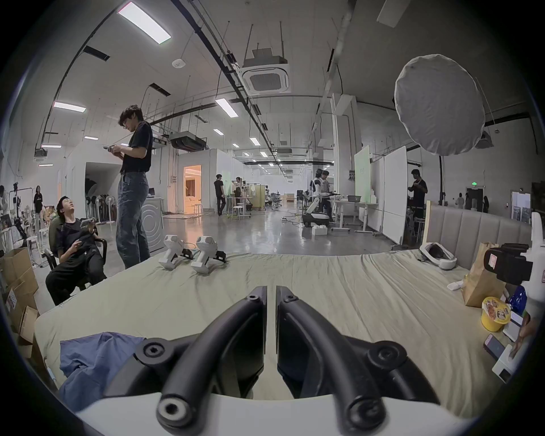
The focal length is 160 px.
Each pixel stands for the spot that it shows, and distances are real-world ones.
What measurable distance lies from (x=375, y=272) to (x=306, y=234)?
9.563ft

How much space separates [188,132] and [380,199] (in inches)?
276.51

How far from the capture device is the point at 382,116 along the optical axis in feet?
16.51

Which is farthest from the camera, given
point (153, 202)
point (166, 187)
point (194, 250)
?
point (166, 187)

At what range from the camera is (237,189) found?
638.1 cm

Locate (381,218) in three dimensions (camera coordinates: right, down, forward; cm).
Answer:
(251.0, -0.3, 316.0)

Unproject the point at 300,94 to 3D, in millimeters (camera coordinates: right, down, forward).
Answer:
(1088, -4841, 5005)

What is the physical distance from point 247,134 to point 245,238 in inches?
234.21

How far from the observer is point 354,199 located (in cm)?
394.4

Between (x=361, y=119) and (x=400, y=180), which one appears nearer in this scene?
(x=400, y=180)

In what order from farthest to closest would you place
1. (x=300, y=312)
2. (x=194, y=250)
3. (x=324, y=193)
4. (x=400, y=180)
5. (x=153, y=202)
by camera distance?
(x=324, y=193), (x=400, y=180), (x=153, y=202), (x=194, y=250), (x=300, y=312)

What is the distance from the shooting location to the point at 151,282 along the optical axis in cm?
57.2

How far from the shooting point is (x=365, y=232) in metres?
3.52

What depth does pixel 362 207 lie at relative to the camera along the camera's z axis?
163.92 inches

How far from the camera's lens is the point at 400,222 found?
2300mm

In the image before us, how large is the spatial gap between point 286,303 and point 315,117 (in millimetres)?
7539

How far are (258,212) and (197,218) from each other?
2535 mm

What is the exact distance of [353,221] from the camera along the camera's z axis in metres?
4.40

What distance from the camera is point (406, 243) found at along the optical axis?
234.8 cm

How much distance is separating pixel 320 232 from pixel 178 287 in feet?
10.61

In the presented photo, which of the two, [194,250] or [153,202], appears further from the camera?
[153,202]

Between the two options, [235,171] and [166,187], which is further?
[235,171]

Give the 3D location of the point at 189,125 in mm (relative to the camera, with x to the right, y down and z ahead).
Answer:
(-3700, -4164, 5840)
